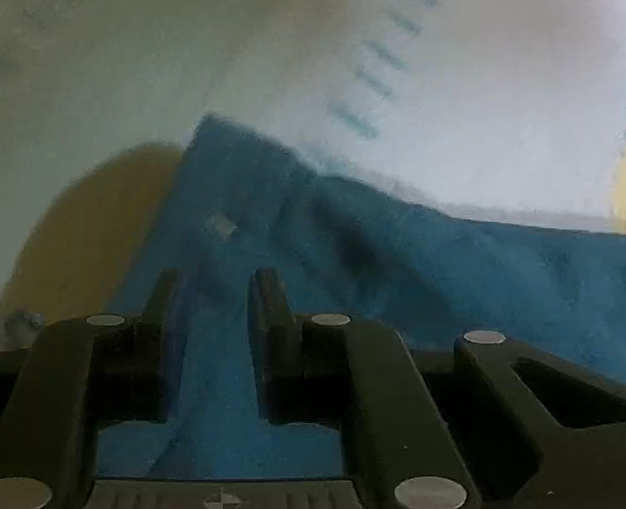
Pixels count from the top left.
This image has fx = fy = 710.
* **depth at the spot at x=619, y=82:** 35 cm
* **the spot at x=239, y=117 z-depth:** 25 cm
* **estimated depth of the spot at x=41, y=181:** 22 cm
